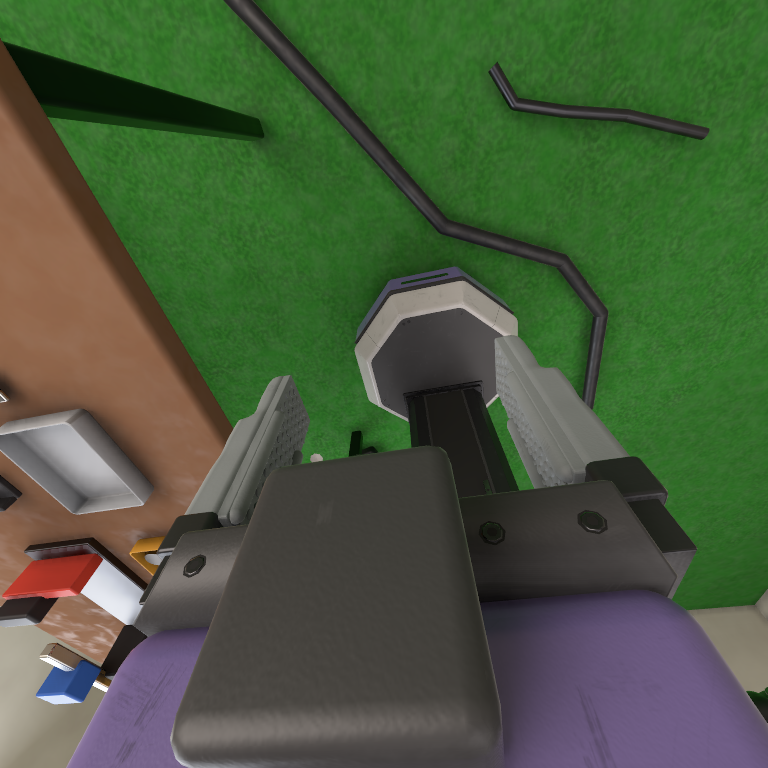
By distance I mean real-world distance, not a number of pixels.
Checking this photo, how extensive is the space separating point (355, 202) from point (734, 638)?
3442 millimetres

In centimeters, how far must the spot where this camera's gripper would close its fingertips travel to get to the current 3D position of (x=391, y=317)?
81.8

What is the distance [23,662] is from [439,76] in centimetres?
314.5

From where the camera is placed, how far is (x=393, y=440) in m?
1.52

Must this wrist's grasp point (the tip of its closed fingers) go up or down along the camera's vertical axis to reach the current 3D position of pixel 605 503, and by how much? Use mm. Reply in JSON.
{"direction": "down", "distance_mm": 23}

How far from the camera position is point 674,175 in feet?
3.14

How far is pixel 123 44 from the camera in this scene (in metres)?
0.82

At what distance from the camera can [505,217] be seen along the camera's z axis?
1020 mm

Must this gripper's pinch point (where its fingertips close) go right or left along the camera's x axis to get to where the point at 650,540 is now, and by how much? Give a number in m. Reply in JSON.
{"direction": "right", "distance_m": 0.040}

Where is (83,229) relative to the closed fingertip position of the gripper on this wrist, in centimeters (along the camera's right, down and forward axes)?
(-28.4, -14.3, 15.8)

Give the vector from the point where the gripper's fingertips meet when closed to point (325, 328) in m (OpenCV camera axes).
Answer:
(-0.215, -0.199, 1.067)

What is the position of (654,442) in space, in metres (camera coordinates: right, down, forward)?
(1.203, 0.260, 1.515)

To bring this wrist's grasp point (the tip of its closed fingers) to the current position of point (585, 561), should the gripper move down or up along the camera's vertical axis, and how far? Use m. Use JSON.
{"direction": "down", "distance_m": 0.030}

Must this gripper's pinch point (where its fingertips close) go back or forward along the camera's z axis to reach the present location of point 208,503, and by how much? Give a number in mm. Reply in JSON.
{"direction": "back", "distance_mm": 60}

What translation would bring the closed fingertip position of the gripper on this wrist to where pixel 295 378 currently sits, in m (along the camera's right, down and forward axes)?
(-0.354, -0.021, 1.186)

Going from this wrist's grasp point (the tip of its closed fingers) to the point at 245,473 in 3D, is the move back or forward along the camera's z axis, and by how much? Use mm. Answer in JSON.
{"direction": "back", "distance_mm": 51}

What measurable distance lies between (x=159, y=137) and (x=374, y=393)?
0.92m

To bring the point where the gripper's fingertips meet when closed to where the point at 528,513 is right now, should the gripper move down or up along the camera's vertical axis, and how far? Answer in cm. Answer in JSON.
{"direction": "down", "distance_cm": 2.6}

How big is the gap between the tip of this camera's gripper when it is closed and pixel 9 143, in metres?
0.39

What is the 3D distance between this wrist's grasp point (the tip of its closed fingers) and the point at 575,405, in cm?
7.8
